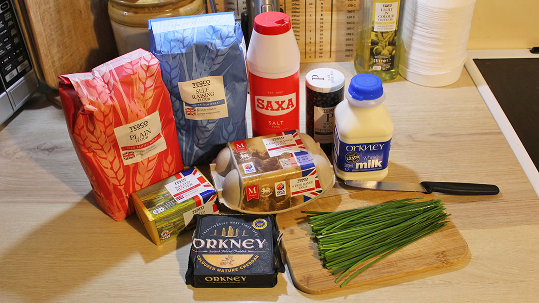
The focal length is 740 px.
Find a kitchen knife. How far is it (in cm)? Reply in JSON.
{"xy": [429, 187], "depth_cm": 96.1}
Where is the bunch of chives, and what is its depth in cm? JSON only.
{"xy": [372, 231], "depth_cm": 90.7}
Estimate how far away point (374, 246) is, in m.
0.892
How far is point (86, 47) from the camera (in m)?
1.141
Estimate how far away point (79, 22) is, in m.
1.116
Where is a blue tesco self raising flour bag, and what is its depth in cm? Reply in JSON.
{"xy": [202, 80], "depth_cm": 94.5}
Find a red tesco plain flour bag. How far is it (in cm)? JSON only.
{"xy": [121, 128], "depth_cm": 89.3}
